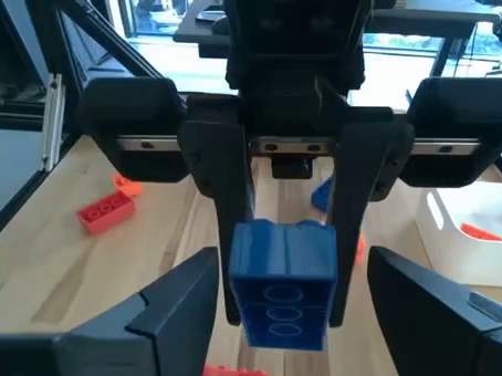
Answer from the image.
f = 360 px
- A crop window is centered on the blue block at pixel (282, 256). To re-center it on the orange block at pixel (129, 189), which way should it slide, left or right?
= left
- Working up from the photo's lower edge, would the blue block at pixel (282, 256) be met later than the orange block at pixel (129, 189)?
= no
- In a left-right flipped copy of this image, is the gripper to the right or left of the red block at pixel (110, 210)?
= left
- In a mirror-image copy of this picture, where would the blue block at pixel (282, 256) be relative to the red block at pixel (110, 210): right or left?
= left
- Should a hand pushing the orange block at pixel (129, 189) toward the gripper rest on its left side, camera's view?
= yes
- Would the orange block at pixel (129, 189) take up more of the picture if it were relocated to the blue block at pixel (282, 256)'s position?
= yes
